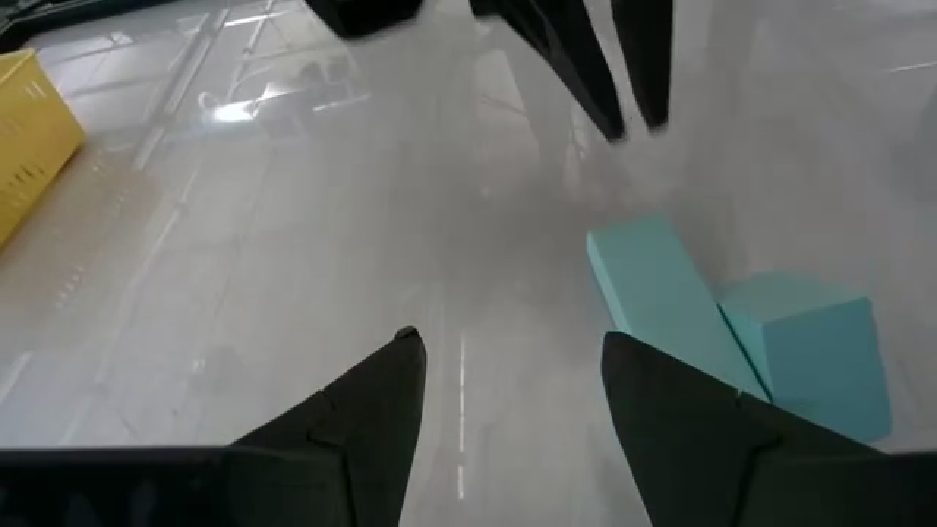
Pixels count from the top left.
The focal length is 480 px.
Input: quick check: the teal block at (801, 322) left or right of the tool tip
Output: right
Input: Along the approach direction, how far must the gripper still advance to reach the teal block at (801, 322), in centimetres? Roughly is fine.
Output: approx. 2 centimetres
